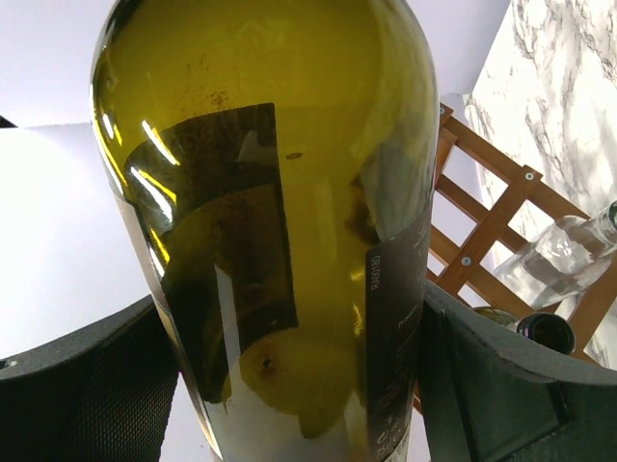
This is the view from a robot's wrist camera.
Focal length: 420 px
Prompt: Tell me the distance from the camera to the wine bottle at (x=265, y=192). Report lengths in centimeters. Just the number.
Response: 7.0

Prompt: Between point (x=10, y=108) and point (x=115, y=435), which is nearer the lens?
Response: point (x=115, y=435)

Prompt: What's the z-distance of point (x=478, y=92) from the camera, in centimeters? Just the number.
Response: 73.9

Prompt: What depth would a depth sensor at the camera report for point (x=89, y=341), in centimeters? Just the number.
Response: 8.9

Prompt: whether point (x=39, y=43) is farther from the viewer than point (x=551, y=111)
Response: yes

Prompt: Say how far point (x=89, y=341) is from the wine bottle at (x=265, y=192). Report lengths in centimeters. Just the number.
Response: 5.3

